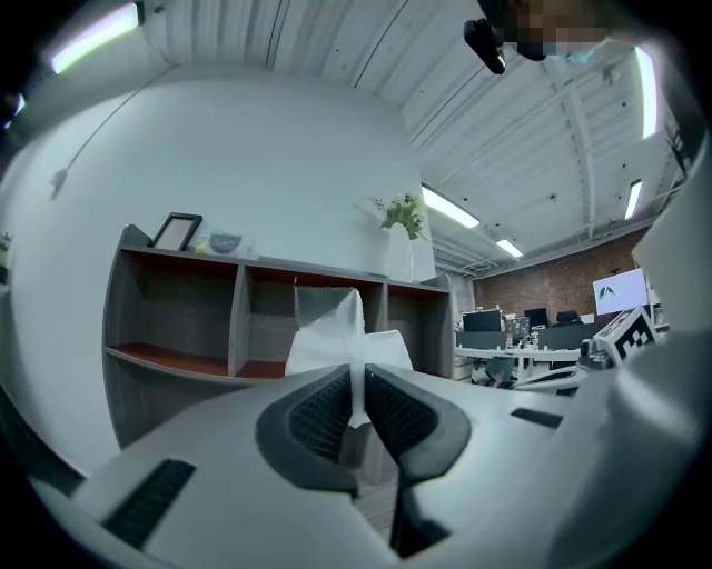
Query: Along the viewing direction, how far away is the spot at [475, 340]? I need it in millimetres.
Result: 2092 mm.
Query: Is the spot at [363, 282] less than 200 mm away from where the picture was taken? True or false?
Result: False.
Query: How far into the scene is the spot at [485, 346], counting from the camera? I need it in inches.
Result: 76.4 in.
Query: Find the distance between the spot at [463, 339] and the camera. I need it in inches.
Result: 89.6 in.
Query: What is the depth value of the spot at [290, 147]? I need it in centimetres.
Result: 51.2 cm.
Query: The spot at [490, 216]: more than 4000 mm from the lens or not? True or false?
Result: False.
